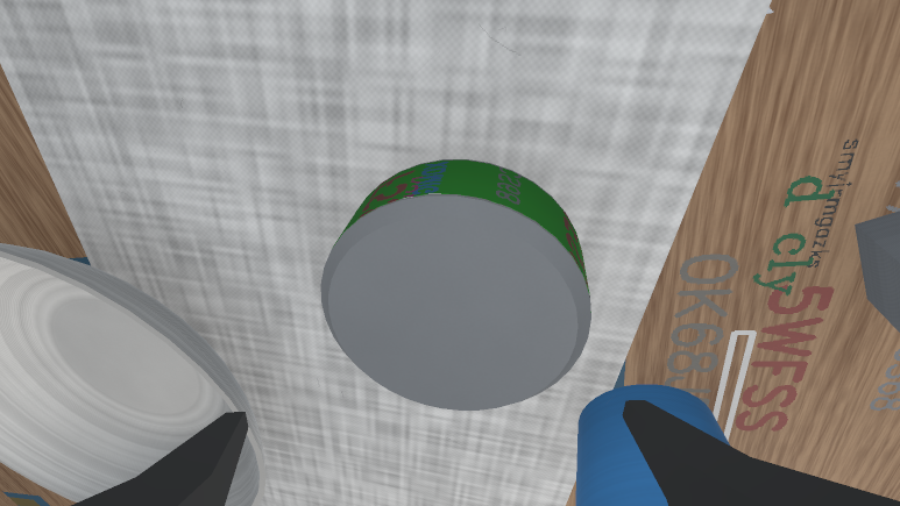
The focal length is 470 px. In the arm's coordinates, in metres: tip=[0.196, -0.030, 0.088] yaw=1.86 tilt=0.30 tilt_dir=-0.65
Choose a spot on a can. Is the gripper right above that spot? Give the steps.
Can: pixel (459, 286)
Spot straight below the gripper: (454, 325)
Error right in the picture ≈ 0.001 m
Error up in the picture ≈ 0.014 m
Picture right, in the arm's axes = (cos(yaw), sin(yaw)) = (cos(1.86), sin(1.86)) = (-0.285, 0.958)
Picture up, in the arm's axes = (-sin(yaw), cos(yaw)) = (-0.958, -0.285)
Move = error right × picture right + error up × picture up = 0.001 × (-0.285, 0.958) + 0.014 × (-0.958, -0.285) = (-0.014, -0.003) m
Goal = tip + move = (0.196, -0.030) + (-0.014, -0.003) = (0.182, -0.033) m
Length of the move = √((-0.014)² + (-0.003)²) = 0.014 m
Lined up (within 0.02 m)? 0.014 < 0.02, so yes
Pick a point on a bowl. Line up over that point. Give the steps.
Bowl: pixel (66, 370)
Spot straight below the gripper: (454, 325)
Error right in the picture ≈ -0.216 m
Error up in the picture ≈ -0.098 m
Picture right, in the arm's axes = (cos(yaw), sin(yaw)) = (cos(1.86), sin(1.86)) = (-0.285, 0.958)
Picture up, in the arm's axes = (-sin(yaw), cos(yaw)) = (-0.958, -0.285)
Move = error right × picture right + error up × picture up = -0.216 × (-0.285, 0.958) + (-0.098) × (-0.958, -0.285) = (0.155, -0.179) m
Goal = tip + move = (0.196, -0.030) + (0.155, -0.179) = (0.351, -0.209) m
Length of the move = √(0.155² + (-0.179)²) = 0.237 m
Lined up to begin with (within 0.02 m)? 0.237 ≥ 0.02, so no
